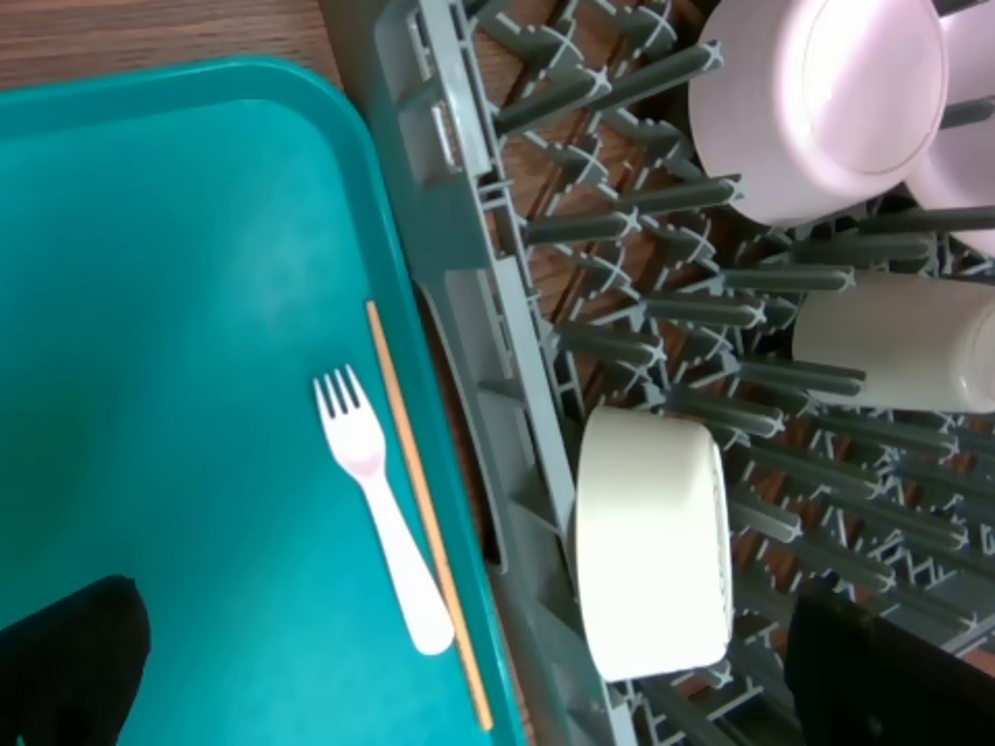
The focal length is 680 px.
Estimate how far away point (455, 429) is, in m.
0.33
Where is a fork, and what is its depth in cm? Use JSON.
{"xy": [353, 432], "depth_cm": 31.5}
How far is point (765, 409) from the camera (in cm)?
29.8
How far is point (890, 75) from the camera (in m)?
0.28
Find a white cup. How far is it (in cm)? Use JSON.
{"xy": [937, 338], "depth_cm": 29.6}
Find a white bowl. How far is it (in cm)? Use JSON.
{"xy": [813, 115], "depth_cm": 27.0}
